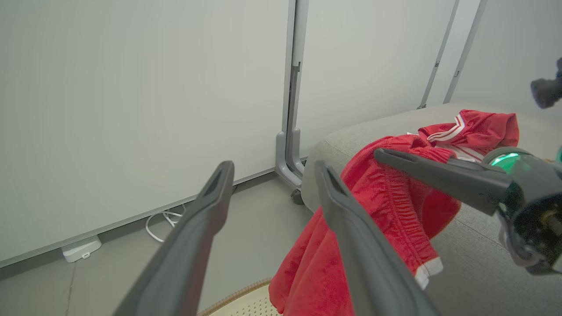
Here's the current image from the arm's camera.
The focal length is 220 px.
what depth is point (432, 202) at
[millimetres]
164 millimetres.

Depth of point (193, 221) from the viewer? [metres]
Roughly 0.071 metres.

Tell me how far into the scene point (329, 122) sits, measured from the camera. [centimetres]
Around 99.5 centimetres.

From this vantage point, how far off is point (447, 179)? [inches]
Depth: 5.1 inches.

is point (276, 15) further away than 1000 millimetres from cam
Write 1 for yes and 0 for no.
0

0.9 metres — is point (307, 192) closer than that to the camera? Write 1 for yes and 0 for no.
1

